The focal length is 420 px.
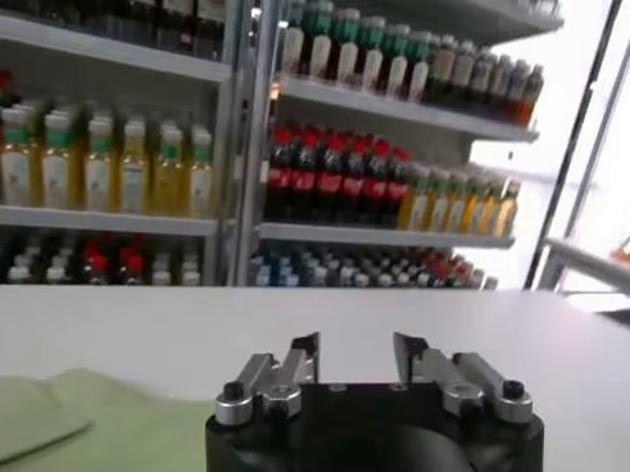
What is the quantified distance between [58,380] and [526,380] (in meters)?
0.447

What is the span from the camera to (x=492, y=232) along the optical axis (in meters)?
1.387

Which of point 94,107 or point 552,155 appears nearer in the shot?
point 94,107

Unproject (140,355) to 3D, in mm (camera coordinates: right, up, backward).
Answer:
(-155, -107, -380)

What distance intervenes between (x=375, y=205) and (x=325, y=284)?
10.61 inches

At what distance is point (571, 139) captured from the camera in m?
1.255

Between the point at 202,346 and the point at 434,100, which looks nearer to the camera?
the point at 202,346

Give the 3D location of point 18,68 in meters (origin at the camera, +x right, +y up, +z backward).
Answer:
(-0.742, 0.419, -1.094)

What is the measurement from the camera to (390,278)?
128.2cm

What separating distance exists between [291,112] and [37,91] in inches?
26.98

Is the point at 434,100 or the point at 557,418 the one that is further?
the point at 434,100

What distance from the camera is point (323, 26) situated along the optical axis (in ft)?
3.447

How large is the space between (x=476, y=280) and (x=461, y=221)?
224mm

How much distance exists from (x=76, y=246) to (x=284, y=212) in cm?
55.0

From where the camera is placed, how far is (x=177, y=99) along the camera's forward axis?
125.3 centimetres

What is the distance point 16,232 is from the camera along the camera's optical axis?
1117 mm

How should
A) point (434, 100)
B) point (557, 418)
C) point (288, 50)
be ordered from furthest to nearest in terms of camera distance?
1. point (434, 100)
2. point (288, 50)
3. point (557, 418)

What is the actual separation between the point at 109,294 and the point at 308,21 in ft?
2.777

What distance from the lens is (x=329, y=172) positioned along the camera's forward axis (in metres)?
1.127

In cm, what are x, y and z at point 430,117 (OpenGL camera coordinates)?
(32.7, 33.5, -118.7)

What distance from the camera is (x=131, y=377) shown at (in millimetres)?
351

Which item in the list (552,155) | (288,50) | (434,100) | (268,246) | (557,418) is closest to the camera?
(557,418)

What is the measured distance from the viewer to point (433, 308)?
1.932 ft
